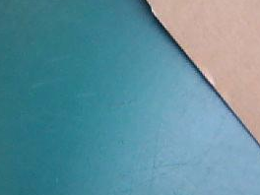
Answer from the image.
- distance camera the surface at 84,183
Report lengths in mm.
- 285 mm.
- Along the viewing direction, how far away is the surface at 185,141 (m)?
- 0.284 m.
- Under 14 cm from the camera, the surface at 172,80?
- No.
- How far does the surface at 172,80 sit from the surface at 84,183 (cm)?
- 8.1 cm.
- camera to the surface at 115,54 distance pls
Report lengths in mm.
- 308 mm.
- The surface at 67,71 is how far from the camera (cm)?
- 31.0 cm.
